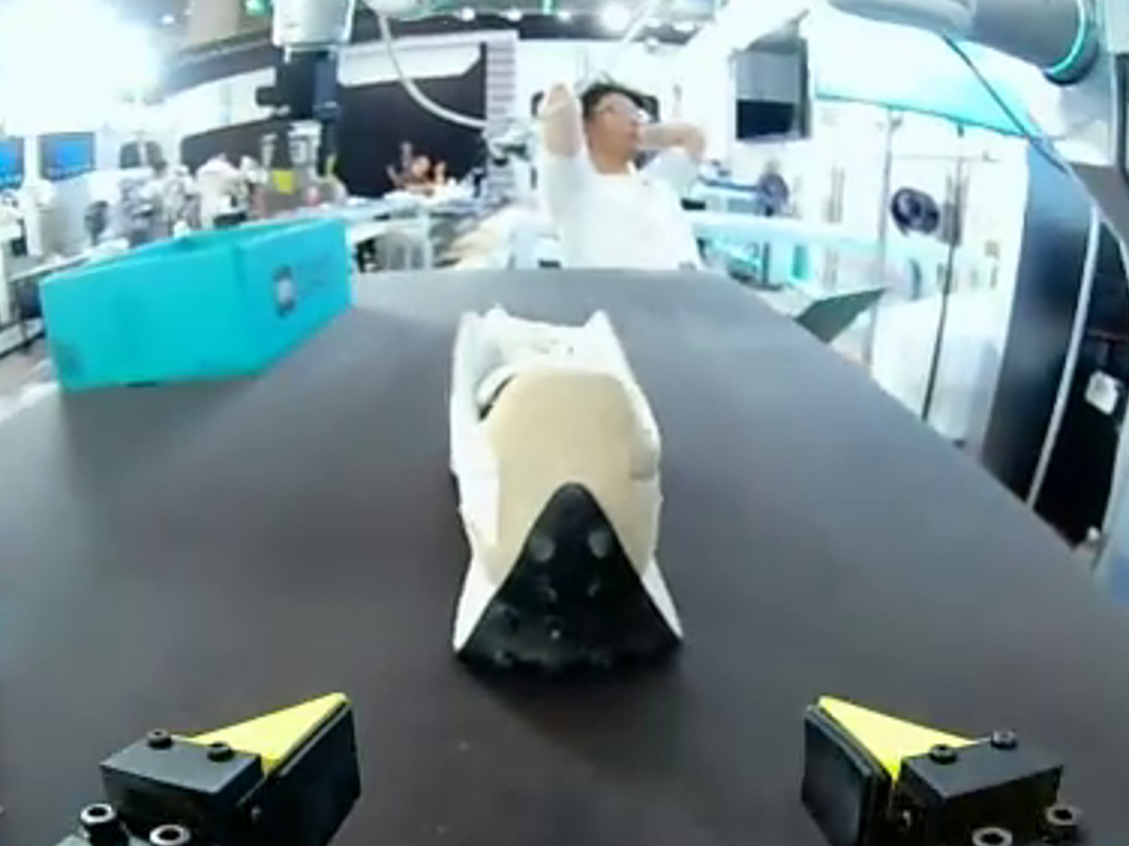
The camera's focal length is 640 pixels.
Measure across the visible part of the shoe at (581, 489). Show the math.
Real size ≈ 7.7 cm
Edges: (456, 493), (660, 488)
Size in the image = √((660 − 456)² + (493 − 488)²) = 204 px
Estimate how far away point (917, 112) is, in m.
1.208
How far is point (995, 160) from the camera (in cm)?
247.7
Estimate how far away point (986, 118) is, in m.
1.136
